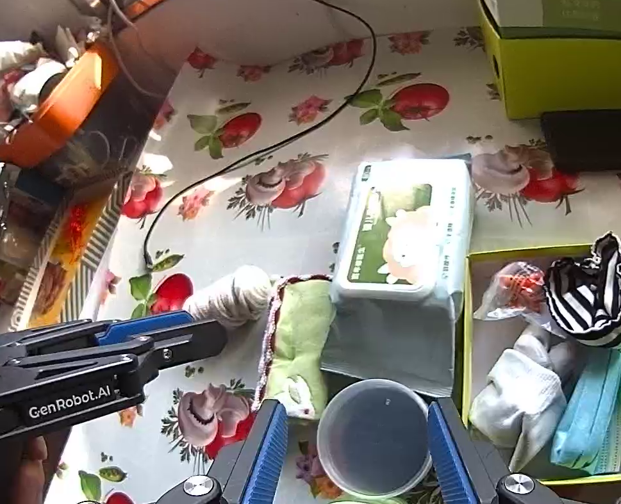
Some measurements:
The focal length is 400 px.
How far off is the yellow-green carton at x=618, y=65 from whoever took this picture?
245 mm
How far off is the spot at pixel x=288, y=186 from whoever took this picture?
422 mm
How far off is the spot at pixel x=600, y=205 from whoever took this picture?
260 mm
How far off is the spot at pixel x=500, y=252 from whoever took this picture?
246 mm
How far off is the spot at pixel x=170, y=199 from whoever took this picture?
509 mm
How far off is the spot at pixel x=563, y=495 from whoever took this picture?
176 mm
